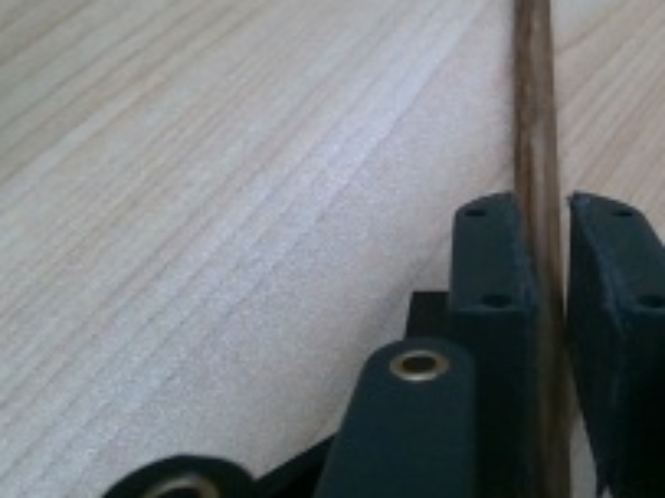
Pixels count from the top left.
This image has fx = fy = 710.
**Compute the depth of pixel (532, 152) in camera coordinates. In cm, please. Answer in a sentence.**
In this image, the depth of pixel (532, 152) is roughly 12.0 cm.

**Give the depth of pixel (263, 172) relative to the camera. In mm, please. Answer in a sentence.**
The estimated depth of pixel (263, 172) from the camera is 125 mm.

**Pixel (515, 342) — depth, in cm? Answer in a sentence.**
The z-distance from the camera to pixel (515, 342) is 7.3 cm.

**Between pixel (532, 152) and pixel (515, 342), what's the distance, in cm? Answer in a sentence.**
A string stretched from pixel (532, 152) to pixel (515, 342) would measure 5.6 cm.

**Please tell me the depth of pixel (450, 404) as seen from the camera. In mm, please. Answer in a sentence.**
Seen from the camera, pixel (450, 404) lies at a depth of 64 mm.

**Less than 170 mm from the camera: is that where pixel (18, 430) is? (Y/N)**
Y

